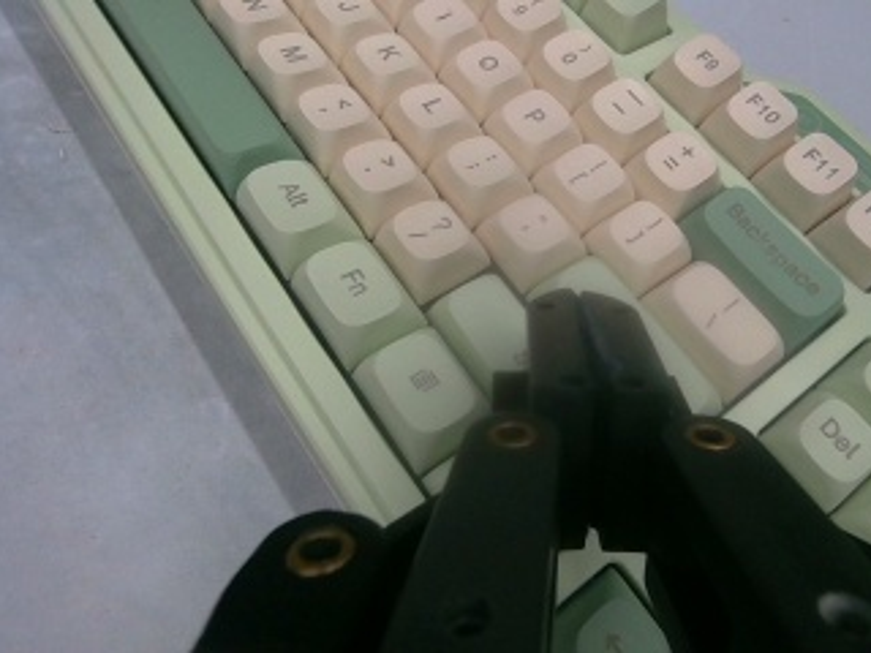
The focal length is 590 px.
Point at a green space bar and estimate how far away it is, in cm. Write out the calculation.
Position in the image: (238, 134)
Edge pixels: (164, 103), (232, 58)
Apparent size = √((232 - 164)² + (103 - 58)²) = 82 px
Actual size ≈ 1.8 cm
Distance = focal length · actual size / apparent size = 590 · 1.8 / 82 = 13.0 cm
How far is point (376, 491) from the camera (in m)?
0.101
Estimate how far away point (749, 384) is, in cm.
11.8
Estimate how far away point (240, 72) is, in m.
0.132
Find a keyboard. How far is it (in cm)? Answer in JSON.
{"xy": [428, 159], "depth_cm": 12.9}
